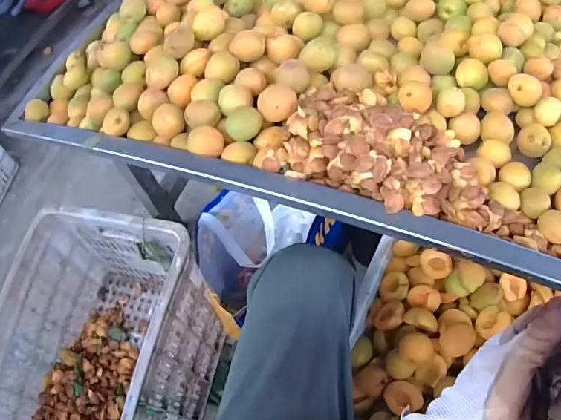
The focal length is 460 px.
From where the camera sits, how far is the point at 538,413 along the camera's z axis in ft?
0.831

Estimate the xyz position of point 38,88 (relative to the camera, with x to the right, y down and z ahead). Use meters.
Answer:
(-0.440, -0.230, 0.712)

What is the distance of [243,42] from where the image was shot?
587 mm

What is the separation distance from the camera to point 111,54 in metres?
0.631

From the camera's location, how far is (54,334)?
2.771 ft

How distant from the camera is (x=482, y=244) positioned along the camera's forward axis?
0.411 m

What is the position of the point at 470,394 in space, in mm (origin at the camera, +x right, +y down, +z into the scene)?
(112, 110, 239)

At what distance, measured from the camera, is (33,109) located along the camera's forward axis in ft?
2.201

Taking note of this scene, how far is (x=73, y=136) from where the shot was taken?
0.606 meters

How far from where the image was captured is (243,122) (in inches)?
21.14

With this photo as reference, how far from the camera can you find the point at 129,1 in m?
0.702

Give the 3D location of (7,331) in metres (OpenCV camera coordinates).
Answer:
(-0.530, 0.189, 0.729)
